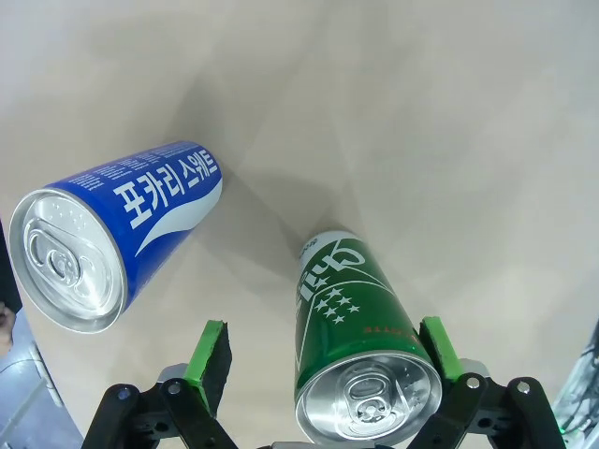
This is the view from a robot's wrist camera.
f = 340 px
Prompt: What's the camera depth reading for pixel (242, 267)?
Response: ~231 mm

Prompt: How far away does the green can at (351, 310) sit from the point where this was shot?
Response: ~122 mm

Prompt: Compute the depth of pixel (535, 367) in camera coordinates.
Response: ~265 mm

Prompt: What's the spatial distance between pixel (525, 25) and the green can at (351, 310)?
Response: ~227 mm

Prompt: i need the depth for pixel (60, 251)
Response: ~91 mm

